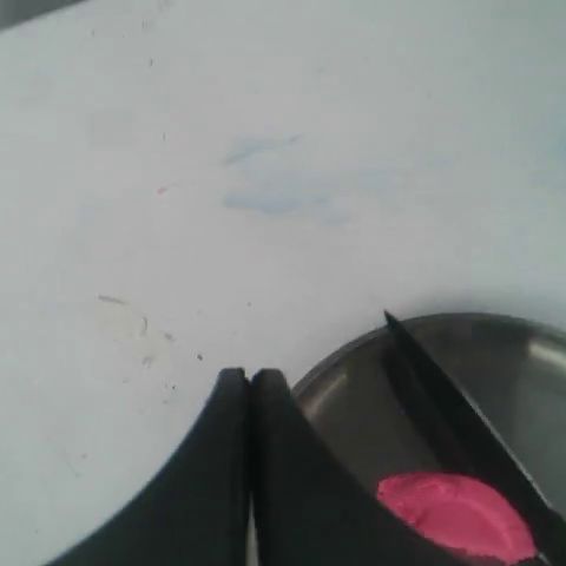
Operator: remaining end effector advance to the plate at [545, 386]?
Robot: Approx. 157 mm
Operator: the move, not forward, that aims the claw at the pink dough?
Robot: Right 92 mm; down 120 mm
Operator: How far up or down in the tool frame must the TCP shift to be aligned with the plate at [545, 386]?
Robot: Down 96 mm
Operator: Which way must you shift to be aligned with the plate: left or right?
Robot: Right
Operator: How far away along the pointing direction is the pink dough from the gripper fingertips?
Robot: Approx. 95 mm
